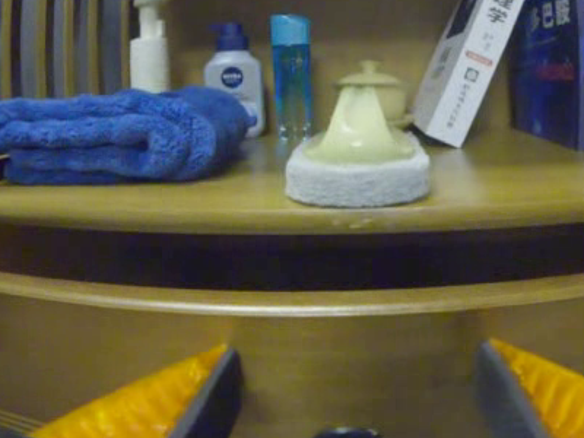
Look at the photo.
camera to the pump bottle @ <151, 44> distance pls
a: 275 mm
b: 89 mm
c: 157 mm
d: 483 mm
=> d: 483 mm
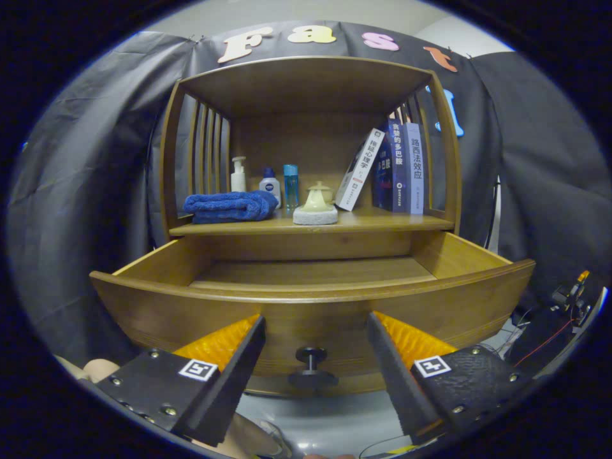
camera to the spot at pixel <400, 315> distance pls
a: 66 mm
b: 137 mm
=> b: 137 mm
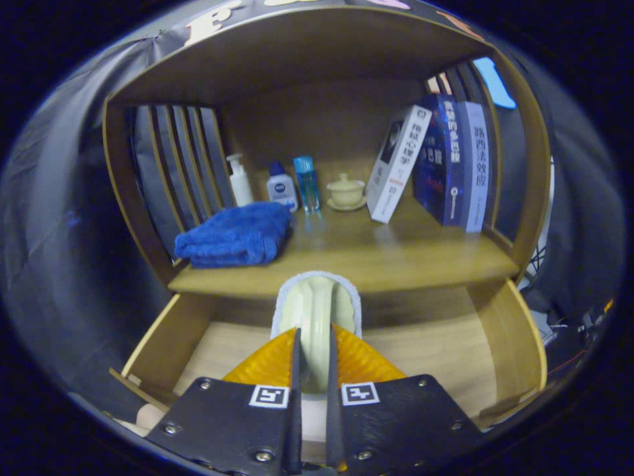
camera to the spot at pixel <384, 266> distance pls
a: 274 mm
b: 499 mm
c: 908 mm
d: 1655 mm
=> a: 274 mm
